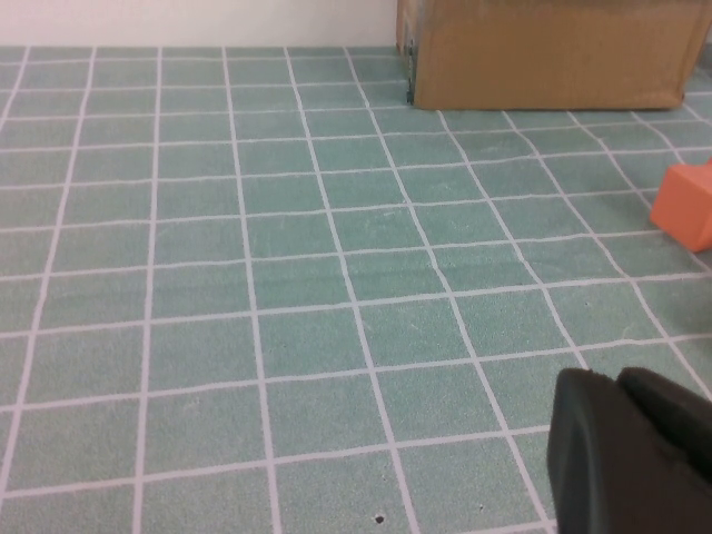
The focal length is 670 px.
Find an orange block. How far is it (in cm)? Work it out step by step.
Pixel: (681, 211)
Edges: (681, 165), (681, 243)
Apparent span = 243 − 165 = 78 px
Physical span ≈ 4.2 cm
Distance from the camera = focal length × physical span / apparent span = 670 × 4.2 / 78 = 36.1 cm
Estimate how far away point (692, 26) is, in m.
0.46
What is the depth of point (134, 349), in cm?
29.9
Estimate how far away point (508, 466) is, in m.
0.27
